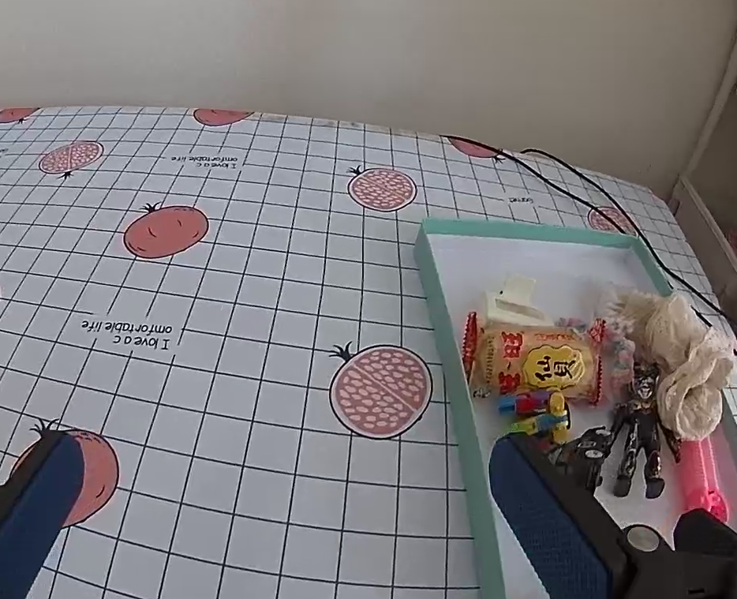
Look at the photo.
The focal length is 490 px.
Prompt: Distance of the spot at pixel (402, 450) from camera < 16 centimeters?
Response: No.

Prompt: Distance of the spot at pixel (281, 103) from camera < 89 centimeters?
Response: Yes.

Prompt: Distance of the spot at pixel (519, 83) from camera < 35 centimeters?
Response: No.

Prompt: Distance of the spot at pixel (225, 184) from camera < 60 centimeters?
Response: Yes.

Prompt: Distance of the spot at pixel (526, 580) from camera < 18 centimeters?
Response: No.

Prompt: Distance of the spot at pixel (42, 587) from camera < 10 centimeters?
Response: No.

